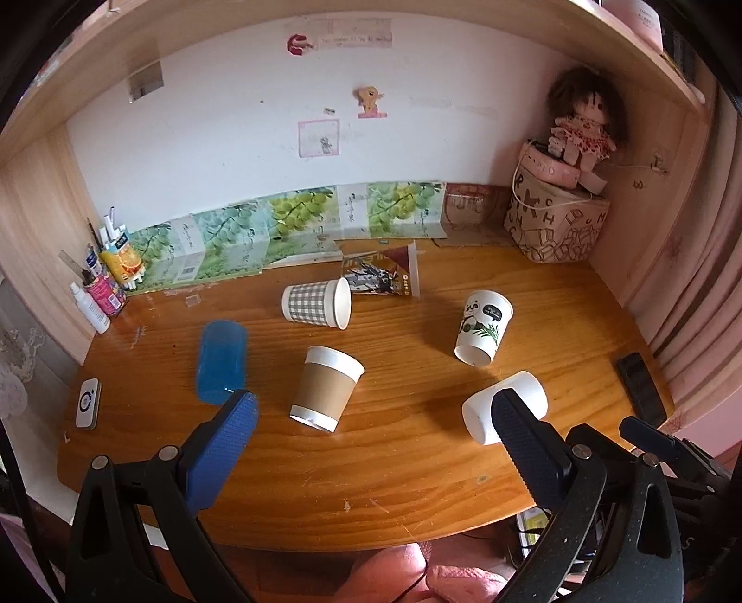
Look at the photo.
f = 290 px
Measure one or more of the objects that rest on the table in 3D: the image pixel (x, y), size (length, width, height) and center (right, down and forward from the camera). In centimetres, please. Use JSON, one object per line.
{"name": "brown paper cup", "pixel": [330, 376], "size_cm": [8.0, 6.0, 6.8], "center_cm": [-4.9, 10.7, 30.3]}
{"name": "white cup", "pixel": [487, 314], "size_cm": [8.0, 6.2, 6.6], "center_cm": [14.7, 4.0, 36.0]}
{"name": "checkered paper cup", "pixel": [326, 303], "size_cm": [9.3, 5.4, 6.8], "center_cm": [-7.6, 1.3, 38.8]}

